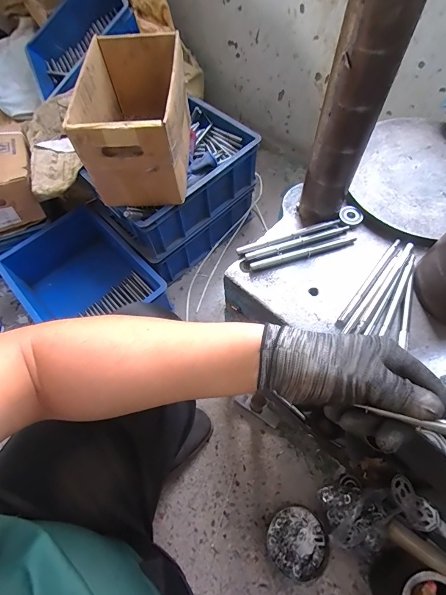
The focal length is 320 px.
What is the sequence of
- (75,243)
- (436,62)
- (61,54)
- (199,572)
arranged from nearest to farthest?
(199,572), (436,62), (75,243), (61,54)

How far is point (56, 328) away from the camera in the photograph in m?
0.313

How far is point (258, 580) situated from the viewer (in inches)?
25.74

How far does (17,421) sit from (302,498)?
643 mm

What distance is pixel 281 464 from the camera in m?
0.746

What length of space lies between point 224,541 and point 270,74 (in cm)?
131.8

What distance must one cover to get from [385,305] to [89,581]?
426 millimetres

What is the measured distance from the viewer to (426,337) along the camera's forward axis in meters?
0.415

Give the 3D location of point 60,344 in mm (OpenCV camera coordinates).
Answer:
(-150, 43, 298)

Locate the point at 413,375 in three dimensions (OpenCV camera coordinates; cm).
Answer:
(15.7, 6.4, 26.7)

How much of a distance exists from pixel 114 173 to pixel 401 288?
57.5 cm

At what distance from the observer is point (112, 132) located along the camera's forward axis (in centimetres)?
57.9

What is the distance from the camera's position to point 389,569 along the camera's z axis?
64.5 centimetres

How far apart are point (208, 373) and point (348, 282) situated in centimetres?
26.0

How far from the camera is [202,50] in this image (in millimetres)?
1201

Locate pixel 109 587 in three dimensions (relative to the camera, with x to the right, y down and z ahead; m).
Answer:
(-0.099, 0.252, 0.281)

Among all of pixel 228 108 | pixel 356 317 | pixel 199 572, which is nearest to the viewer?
pixel 356 317

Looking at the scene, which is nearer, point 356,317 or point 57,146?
point 356,317

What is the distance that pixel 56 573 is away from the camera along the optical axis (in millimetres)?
263

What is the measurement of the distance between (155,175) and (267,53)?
68.9cm

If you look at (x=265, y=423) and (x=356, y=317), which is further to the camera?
(x=265, y=423)

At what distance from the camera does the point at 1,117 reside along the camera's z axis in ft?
3.968
